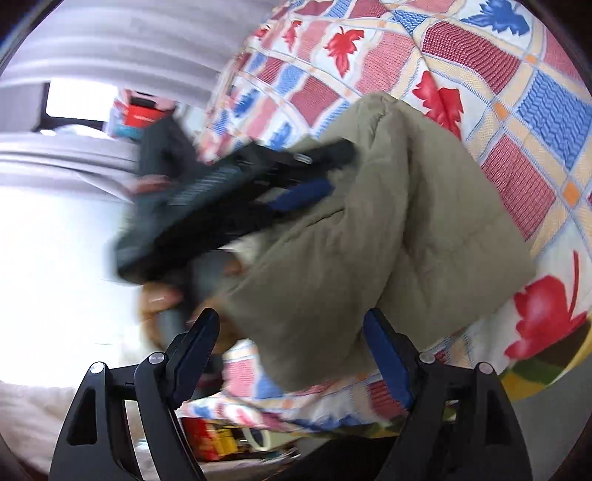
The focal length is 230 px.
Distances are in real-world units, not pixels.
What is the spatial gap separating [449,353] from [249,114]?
719 mm

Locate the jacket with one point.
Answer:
[388, 240]

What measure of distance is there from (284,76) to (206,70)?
0.60m

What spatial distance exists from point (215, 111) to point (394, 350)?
1011 millimetres

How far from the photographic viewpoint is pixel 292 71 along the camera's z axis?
1.495 ft

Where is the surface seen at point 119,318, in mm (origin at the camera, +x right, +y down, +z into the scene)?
(-885, 339, 911)

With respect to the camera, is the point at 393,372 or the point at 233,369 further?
the point at 233,369

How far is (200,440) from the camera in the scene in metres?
0.86

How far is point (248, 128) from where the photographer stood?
60.4 centimetres

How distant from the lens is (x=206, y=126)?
2.708 feet

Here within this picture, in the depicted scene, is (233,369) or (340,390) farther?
(233,369)

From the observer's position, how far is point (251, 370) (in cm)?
43.4

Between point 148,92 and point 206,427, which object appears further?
point 206,427

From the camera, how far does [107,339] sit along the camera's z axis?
807 mm

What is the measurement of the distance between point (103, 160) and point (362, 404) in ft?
5.06

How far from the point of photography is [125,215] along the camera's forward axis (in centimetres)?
114.1

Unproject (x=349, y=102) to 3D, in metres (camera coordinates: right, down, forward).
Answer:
(0.099, -0.252, 0.312)

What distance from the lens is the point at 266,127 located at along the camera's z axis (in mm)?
533
